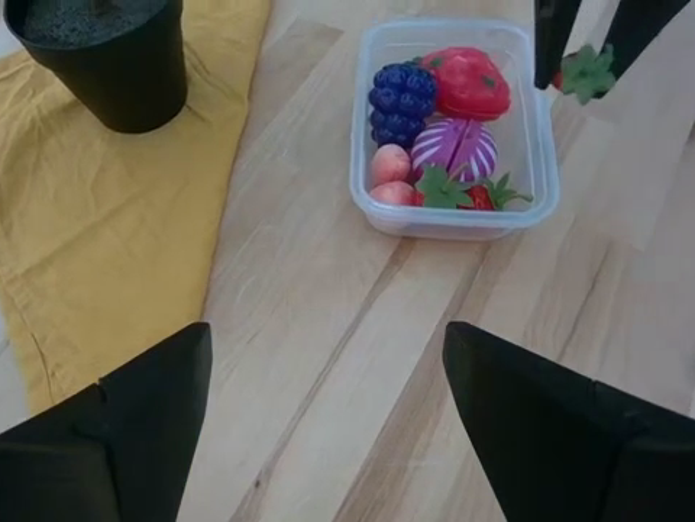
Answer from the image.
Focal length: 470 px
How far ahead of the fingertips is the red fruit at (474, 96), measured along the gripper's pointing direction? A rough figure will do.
Looks like 25cm.

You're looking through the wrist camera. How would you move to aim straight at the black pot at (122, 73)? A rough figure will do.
Shift it 12cm to the left and 7cm up.

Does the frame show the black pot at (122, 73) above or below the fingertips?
The black pot at (122, 73) appears above the fingertips in the frame.

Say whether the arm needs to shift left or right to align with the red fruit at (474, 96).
Pretty sure it's right.

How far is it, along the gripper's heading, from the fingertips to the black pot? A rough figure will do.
25cm forward.

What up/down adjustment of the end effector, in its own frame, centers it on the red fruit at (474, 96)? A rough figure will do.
It's 6cm up.

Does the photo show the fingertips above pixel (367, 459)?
Yes.

